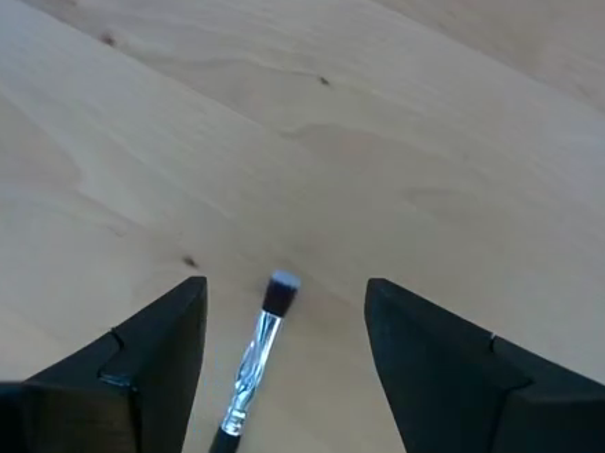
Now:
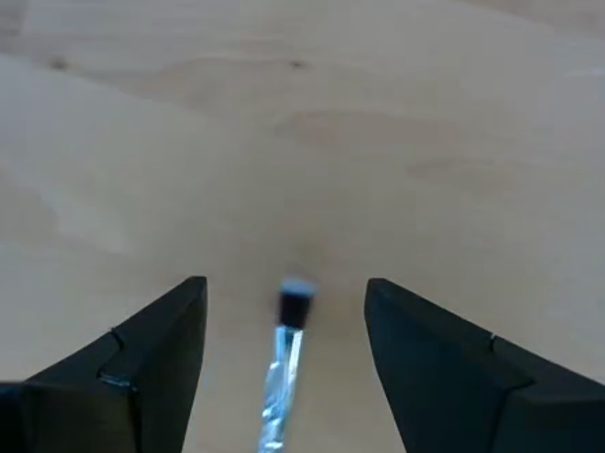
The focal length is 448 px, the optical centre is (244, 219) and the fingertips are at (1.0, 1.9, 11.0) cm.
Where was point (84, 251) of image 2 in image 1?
[98, 212]
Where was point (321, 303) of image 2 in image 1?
[304, 295]
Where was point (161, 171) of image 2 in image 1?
[181, 153]
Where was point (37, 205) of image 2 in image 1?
[64, 163]
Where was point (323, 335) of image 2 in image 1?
[300, 324]
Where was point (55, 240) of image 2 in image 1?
[73, 197]
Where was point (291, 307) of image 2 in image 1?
[277, 296]
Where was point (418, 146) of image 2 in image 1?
[413, 173]
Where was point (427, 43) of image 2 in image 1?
[443, 85]
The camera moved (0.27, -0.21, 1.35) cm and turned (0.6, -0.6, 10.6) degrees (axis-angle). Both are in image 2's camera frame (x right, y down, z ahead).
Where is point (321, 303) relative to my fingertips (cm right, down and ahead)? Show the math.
In image 1: (304, 295)
Lens distortion: small
Without the rotation = (304, 295) rotated by (-0.6, 0.6, -10.6) degrees = (322, 287)
Shift in y = 287 − 303 = -16 px
Pixels from centre = 287 − 219 = 68 px
Depth = (focal length × move down − pixels from centre × move ahead) / shift = (448 × (-0.21) − 68 × 1.35) / (-16) = (-94.08 − 91.8) / (-16) = -185.88 / (-16) = 11.6 cm
Right of the camera = (x − centre x) × depth / focal length = (321 − 244) × 11.6 / 448 = 2.0 cm
Down from the camera = (y − centre y) × depth / focal length = (303 − 219) × 11.6 / 448 = 2.2 cm
From the fingertips = (right, down, depth) − fingertips = (2.0, 2.2, 11.6) − (1.0, 1.9, 11.0) = (1.0, 0.3, 0.6) cm
Between the fingers? maybe
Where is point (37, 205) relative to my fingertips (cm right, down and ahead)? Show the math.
In image 1: (64, 163)
Lens distortion: small
Without the rotation = (64, 163) rotated by (-0.6, 0.6, -10.6) degrees = (63, 201)
Shift in x = 63 − 37 = 26 px
Pixels from centre = 63 − 244 = -181 px
Depth = (focal length × move right − pixels from centre × move ahead) / shift = (448 × 0.27 − (-181) × 1.35) / 26 = (120.96 − (-244.35)) / 26 = 365.31 / 26 = 14.1 cm
Right of the camera = (x − centre x) × depth / focal length = (37 − 244) × 14.1 / 448 = -6.5 cm
Down from the camera = (y − centre y) × depth / focal length = (205 − 219) × 14.1 / 448 = -0.4 cm
From the fingertips = (right, down, depth) − fingertips = (-6.5, -0.4, 14.1) − (1.0, 1.9, 11.0) = (-7.5, -2.3, 3.1) cm
Between the fingers? no
